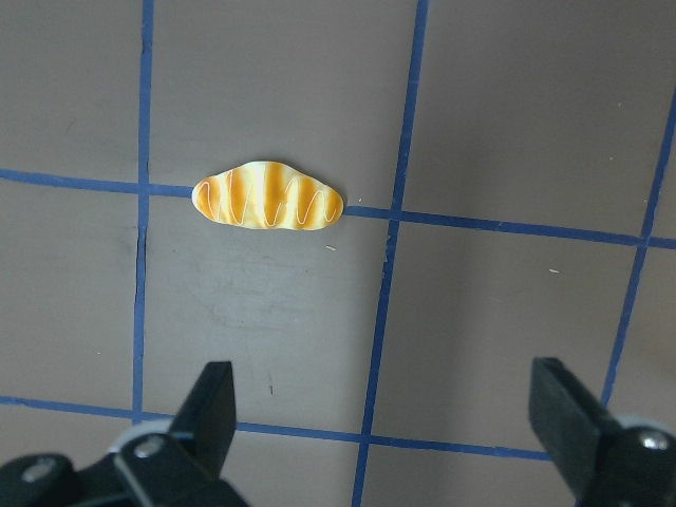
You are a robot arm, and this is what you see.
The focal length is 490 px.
Operator: How far back from the lens is the point at (440, 281)? Reply in plain English.
Robot: About 48.5 cm from the camera.
Operator: ok so the point at (10, 428) and the point at (42, 70), which one is further away from the camera in this shot
Reply in plain English.
Robot: It would be the point at (10, 428).
Operator: Estimate the real-world distance between the point at (440, 281) and the point at (10, 428). Reply in plain English.
Robot: 48.2 cm or so.
